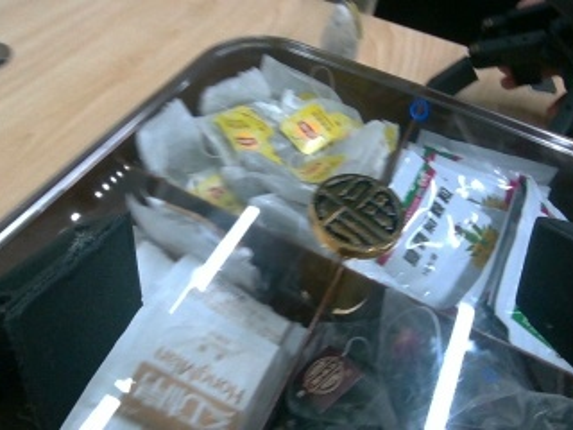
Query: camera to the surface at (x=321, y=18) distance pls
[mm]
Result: 381 millimeters
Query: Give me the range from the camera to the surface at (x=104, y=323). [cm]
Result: 7.4 centimeters
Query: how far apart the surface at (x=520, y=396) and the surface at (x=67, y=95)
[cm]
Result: 33.5 centimeters
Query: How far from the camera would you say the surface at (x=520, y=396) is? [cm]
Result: 14.1 centimeters
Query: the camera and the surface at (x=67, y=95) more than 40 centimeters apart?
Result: no
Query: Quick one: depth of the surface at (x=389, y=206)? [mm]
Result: 133 millimeters
